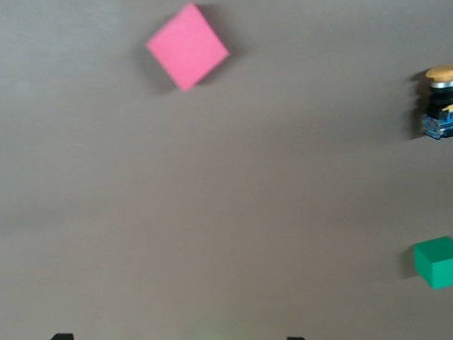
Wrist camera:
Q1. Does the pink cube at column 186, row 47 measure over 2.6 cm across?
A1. Yes

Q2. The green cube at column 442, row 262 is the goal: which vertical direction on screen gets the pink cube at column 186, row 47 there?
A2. Down

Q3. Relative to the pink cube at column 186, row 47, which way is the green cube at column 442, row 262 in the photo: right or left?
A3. Right

